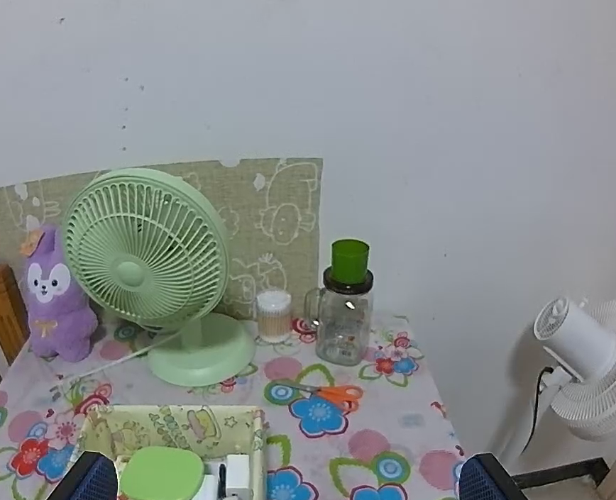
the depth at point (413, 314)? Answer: 809 millimetres
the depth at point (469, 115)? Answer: 658 millimetres
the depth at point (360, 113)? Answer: 647 millimetres
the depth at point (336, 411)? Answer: 564 millimetres
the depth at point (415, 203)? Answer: 717 millimetres
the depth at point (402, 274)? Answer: 772 millimetres
